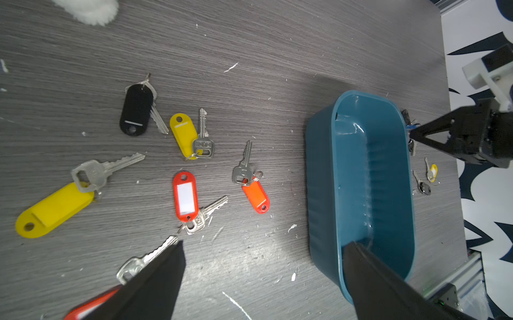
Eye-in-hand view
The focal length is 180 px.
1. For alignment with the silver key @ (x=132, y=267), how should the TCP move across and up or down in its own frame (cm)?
Move 11.8 cm left and 7.4 cm down.
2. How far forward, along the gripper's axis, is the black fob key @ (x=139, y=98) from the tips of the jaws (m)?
It's 0.117 m.
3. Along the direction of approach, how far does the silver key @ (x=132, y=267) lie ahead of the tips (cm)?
4.1 cm along the approach axis.
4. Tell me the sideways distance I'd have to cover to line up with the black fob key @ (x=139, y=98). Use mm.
About 118 mm left.
